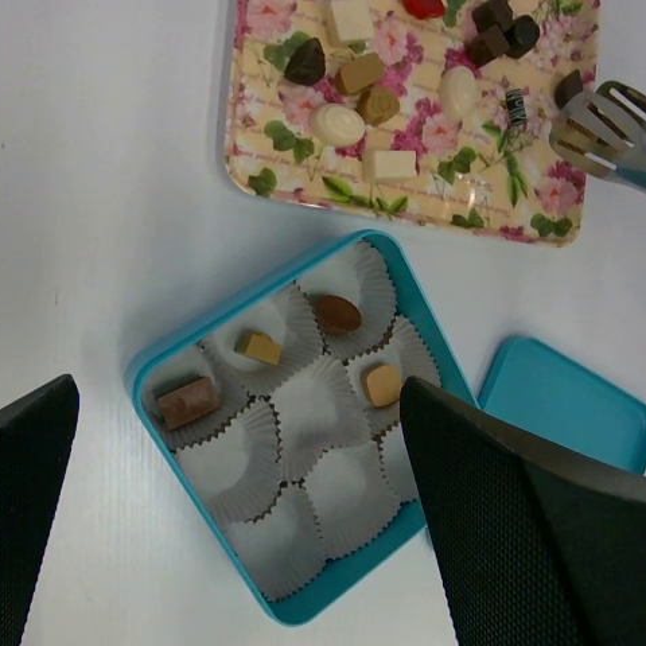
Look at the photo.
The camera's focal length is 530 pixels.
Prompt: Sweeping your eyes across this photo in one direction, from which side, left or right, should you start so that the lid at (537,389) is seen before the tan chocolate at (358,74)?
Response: right

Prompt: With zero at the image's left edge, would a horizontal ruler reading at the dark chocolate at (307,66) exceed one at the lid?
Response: no

